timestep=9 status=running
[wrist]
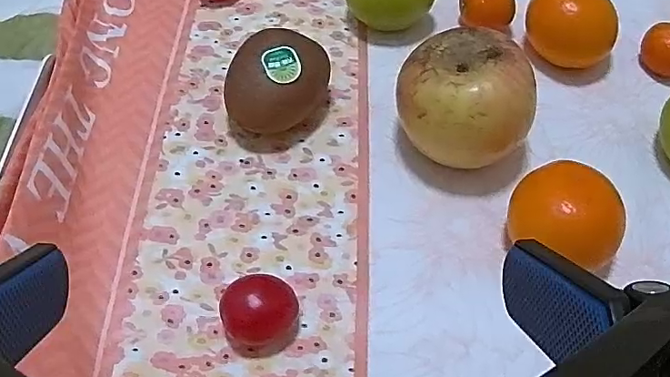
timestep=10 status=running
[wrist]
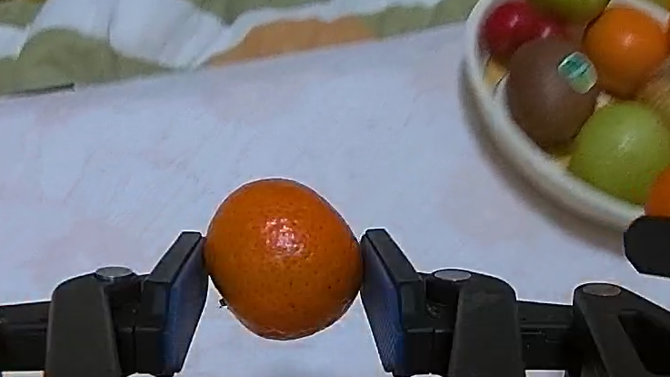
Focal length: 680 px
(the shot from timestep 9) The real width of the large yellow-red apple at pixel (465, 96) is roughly 7.0 cm.
